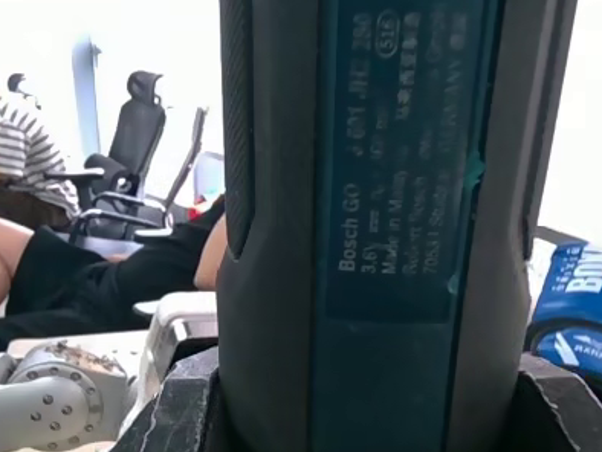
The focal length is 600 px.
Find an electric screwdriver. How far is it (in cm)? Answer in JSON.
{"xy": [388, 112], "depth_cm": 5.6}
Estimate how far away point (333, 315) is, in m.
0.062
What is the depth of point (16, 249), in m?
1.339
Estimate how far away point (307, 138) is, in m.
0.058
